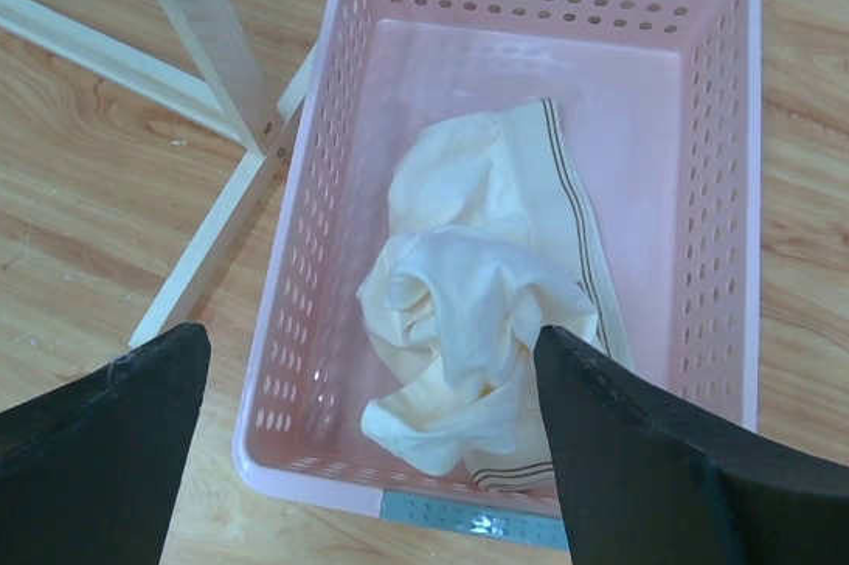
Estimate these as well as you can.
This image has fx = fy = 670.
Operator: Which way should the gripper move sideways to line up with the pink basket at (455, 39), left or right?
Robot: right
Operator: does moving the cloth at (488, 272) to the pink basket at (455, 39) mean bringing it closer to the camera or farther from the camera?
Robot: farther
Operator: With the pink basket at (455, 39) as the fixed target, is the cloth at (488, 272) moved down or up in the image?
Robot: up
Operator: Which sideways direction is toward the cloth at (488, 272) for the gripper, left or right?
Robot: right
